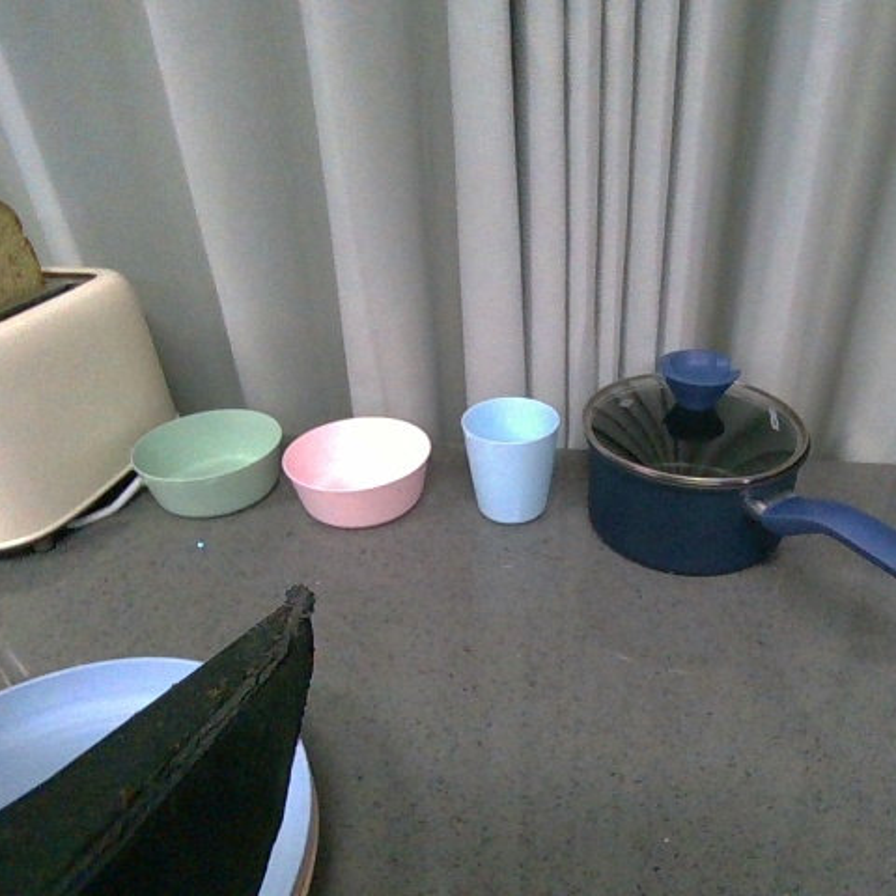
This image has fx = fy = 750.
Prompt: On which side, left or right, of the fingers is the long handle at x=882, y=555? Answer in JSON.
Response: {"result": "right"}

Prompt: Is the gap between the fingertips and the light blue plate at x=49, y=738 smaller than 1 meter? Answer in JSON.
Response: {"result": true}

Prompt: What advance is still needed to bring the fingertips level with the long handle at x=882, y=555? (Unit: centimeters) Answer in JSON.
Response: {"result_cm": 24.6}

